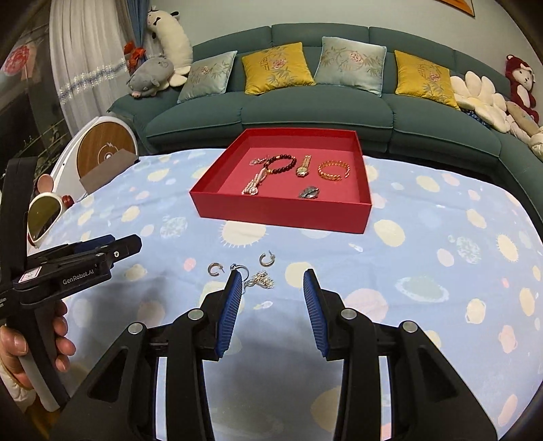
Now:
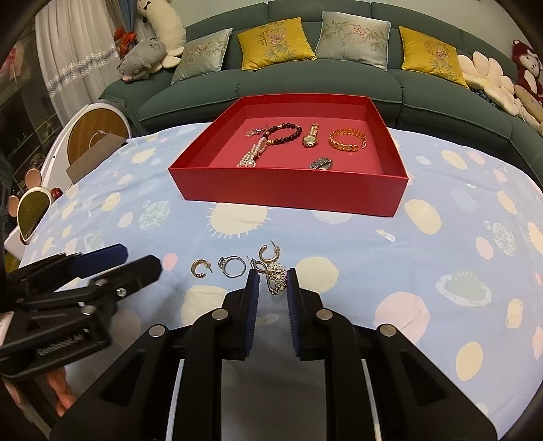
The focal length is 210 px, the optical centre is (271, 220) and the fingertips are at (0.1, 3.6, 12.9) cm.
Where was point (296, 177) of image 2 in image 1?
[288, 204]
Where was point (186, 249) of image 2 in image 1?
[203, 255]
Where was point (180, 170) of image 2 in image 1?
[198, 194]
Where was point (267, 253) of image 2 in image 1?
[265, 259]
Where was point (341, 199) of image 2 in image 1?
[322, 220]
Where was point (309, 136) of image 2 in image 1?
[302, 167]
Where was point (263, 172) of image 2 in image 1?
[263, 199]
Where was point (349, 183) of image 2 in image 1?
[328, 209]
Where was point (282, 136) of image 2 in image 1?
[280, 166]
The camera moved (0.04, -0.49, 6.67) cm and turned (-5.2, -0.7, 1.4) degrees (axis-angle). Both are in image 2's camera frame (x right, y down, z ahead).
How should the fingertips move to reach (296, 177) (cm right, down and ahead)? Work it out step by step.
Same point in image 1: (288, 204)
Lens distortion: small
Without the rotation = (288, 204) rotated by (5.2, 0.7, -1.4) degrees = (290, 184)
Disparity in y = 184 − 177 = 7 px, too small to triangulate
Depth by eye ≈ 17.5 cm
Right of the camera = (x − centre x) × depth ÷ focal length = (296 − 271) × 17.5 ÷ 210 = 2.1 cm
Down from the camera = (y − centre y) × depth ÷ focal length = (177 − 220) × 17.5 ÷ 210 = -3.6 cm
From the fingertips = (right, down, depth) − fingertips = (2.1, -3.6, 17.5) − (0.1, 3.6, 12.9) = (2.0, -7.2, 4.6) cm
Between the fingers? no
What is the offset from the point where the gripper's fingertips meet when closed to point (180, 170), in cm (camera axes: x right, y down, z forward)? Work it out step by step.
Same point in image 1: (198, 194)
Lens distortion: too large to triangulate
Depth by eye ≈ 20.1 cm
Right of the camera ≈ -9.6 cm
Down from the camera ≈ -5.2 cm
From the fingertips = (right, down, depth) − fingertips = (-9.6, -5.2, 20.1) − (0.1, 3.6, 12.9) = (-9.7, -8.8, 7.2) cm
Between the fingers? no
